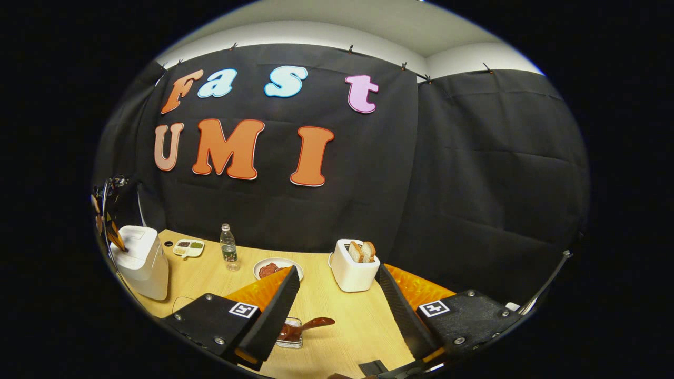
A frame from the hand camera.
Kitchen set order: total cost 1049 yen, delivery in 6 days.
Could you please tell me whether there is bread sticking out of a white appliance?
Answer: Yes, there is bread sticking out of the top of a white appliance.
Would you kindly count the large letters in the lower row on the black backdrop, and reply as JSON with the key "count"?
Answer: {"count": 3}
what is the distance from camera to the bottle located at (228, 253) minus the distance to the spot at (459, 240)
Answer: -97 mm
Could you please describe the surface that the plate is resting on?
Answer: The plate is resting on a light wood-coloured tabletop.
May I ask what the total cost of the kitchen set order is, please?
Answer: 1049 yen
